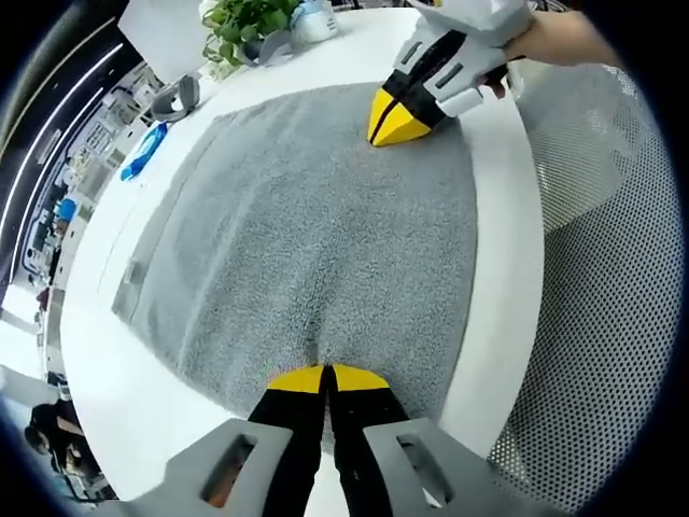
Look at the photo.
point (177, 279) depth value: 17.2 centimetres.
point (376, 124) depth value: 15.7 centimetres.
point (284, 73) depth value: 31.7 centimetres.
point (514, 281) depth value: 10.9 centimetres.
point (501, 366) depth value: 9.4 centimetres.
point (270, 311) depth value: 13.5 centimetres.
